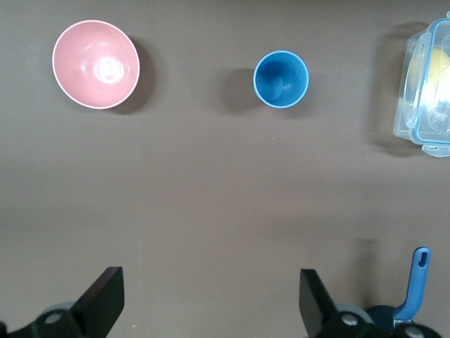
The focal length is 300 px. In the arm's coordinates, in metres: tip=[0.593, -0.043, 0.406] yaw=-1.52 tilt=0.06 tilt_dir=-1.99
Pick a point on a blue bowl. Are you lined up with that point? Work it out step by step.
Blue bowl: pixel (282, 73)
Going straight down, the gripper lands at: (215, 166)
Offset right in the image: about 0.121 m
Offset up in the image: about 0.167 m
Image right, in the arm's axes = (cos(yaw), sin(yaw)) = (cos(-1.52), sin(-1.52)) = (0.051, -0.999)
Image up, in the arm's axes = (-sin(yaw), cos(yaw)) = (0.999, 0.051)
Move = offset right * image right + offset up * image up = 0.121 * (0.051, -0.999) + 0.167 * (0.999, 0.051) = (0.173, -0.112) m
New position = tip + move = (0.593, -0.043) + (0.173, -0.112) = (0.766, -0.155) m
Length of the move = sqrt(0.173^2 + (-0.112)^2) = 0.206 m
Lined up (within 0.02 m)? 0.206 >= 0.02, so no
